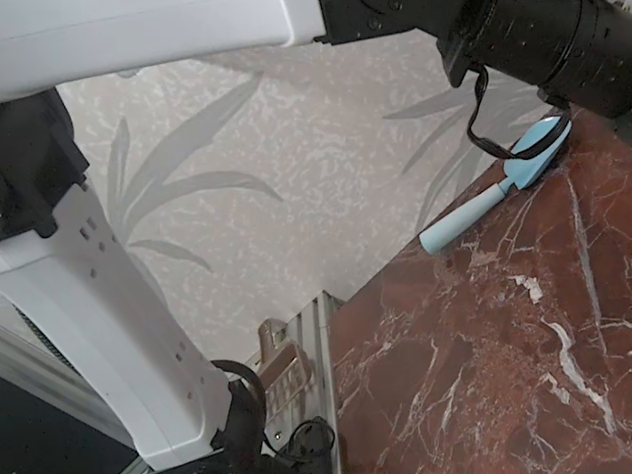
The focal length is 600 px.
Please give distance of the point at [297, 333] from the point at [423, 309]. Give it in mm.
The distance is about 232mm.
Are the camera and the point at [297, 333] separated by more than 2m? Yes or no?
No
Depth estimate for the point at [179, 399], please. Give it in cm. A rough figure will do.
44cm, roughly.
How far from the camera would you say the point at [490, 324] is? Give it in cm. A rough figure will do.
Around 53cm.
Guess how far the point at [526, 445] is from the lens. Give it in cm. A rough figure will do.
42cm.
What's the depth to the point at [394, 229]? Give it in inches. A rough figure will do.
Close to 31in.
